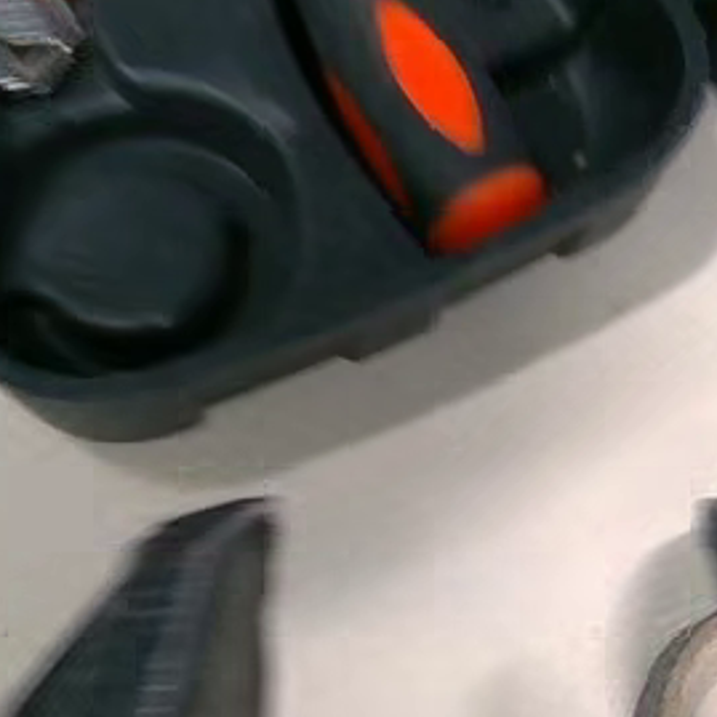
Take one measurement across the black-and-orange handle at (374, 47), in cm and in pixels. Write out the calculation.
Physical span ≈ 2.2 cm
Opposite edges: (323, 77), (427, 18)
Span in pixels = √((427 − 323)² + (77 − 18)²) = 120 px
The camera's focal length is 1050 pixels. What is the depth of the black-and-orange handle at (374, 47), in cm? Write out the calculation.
Depth = focal length × physical span / span in pixels = 1050 × 2.2 / 120 = 19.2 cm
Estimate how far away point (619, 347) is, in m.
0.187
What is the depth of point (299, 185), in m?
0.173
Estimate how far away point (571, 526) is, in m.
0.176
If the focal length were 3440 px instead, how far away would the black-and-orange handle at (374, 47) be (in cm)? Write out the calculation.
Depth = focal length × physical span / span in pixels = 3440 × 2.2 / 120 = 63.1 cm
